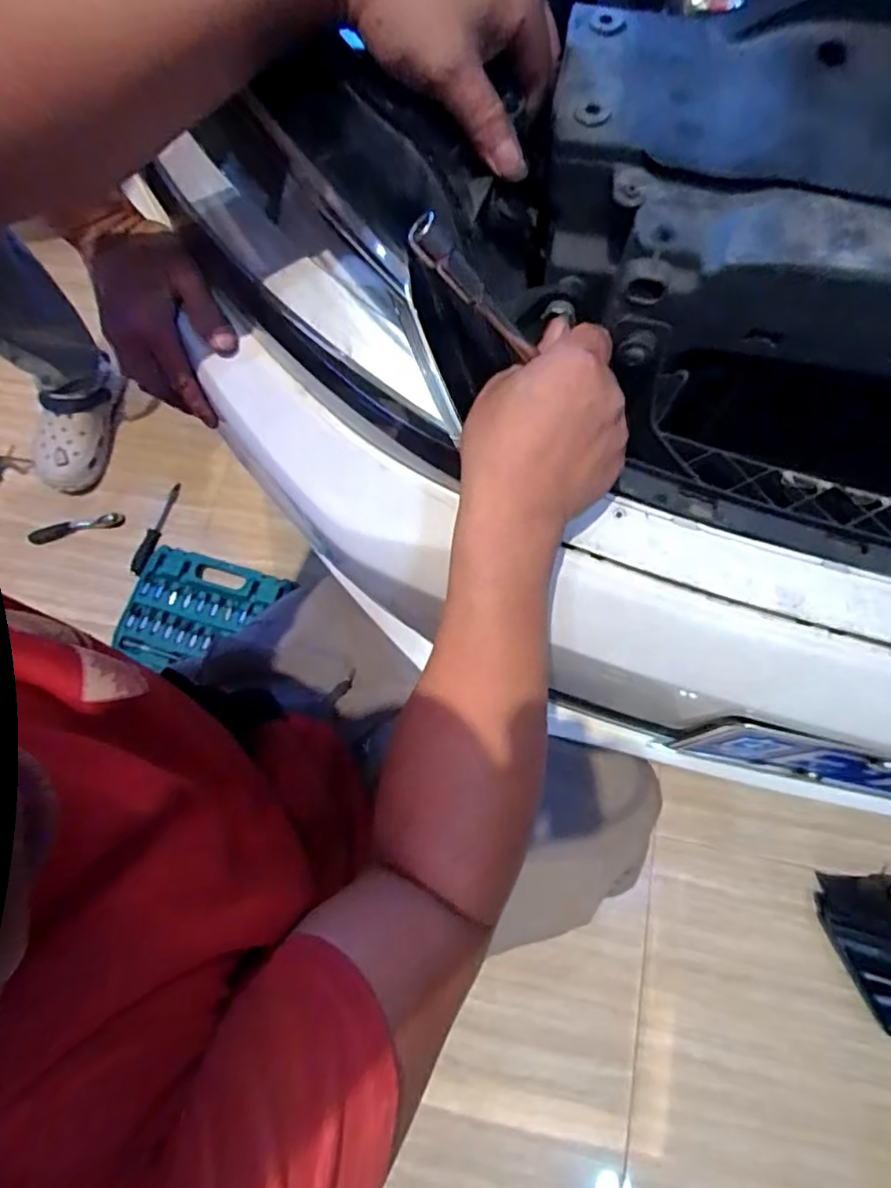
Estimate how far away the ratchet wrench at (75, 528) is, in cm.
100.8
